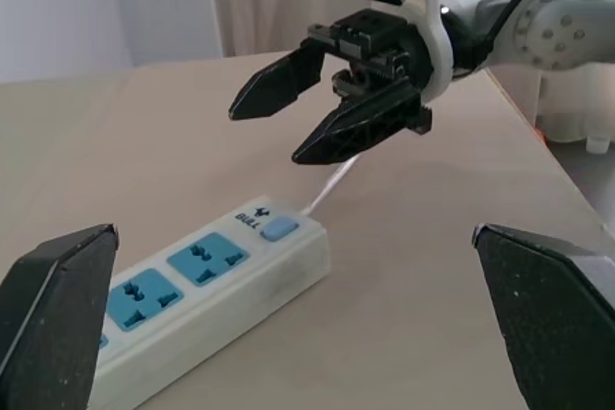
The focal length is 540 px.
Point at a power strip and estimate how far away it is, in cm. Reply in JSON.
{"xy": [180, 304], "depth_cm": 27.2}
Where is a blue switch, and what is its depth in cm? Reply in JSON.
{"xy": [278, 227], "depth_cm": 30.8}
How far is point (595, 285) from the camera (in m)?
0.071
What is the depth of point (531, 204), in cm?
34.9
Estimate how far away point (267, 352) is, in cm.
27.6
